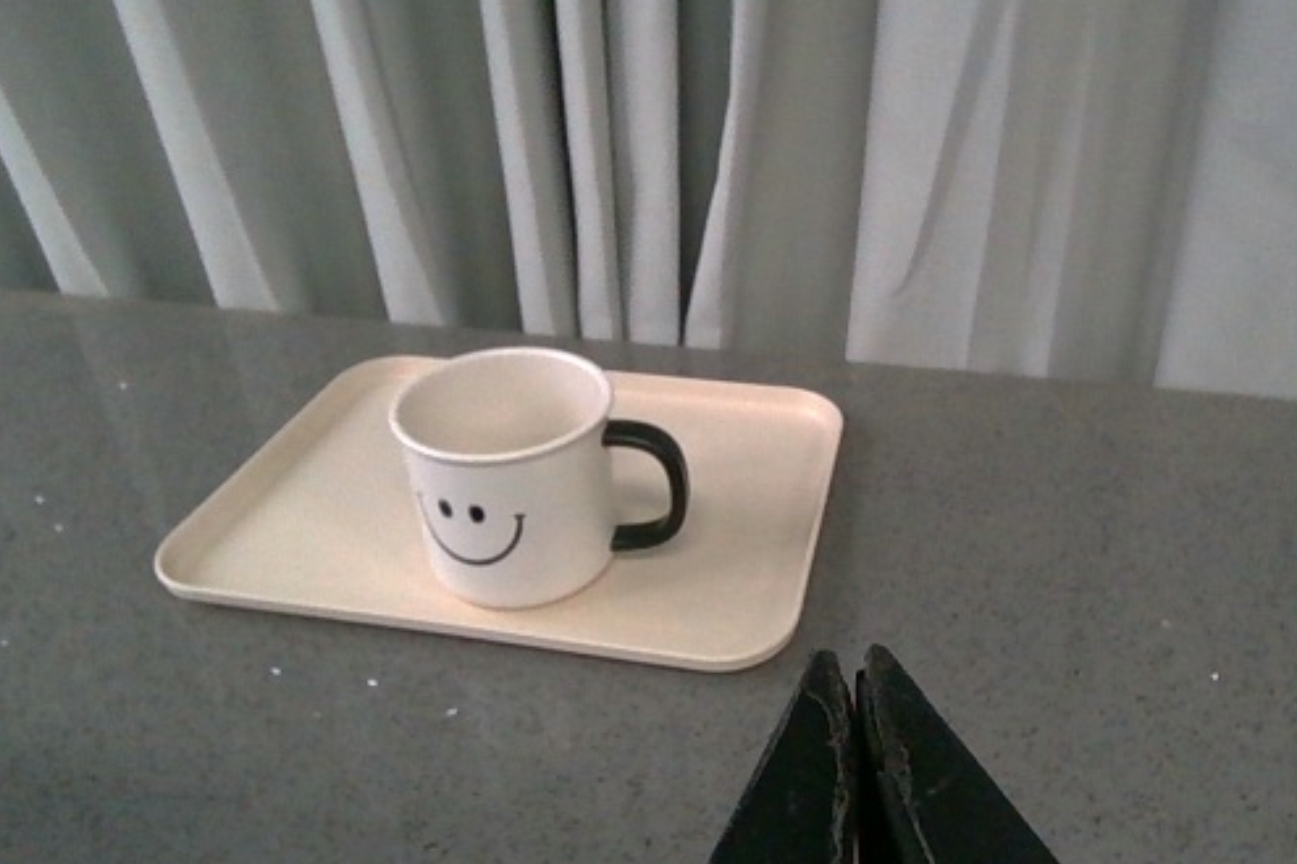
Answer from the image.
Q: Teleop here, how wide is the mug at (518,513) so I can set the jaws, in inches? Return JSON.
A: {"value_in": 4.3}
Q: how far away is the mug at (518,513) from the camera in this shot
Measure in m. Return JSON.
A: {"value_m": 0.426}
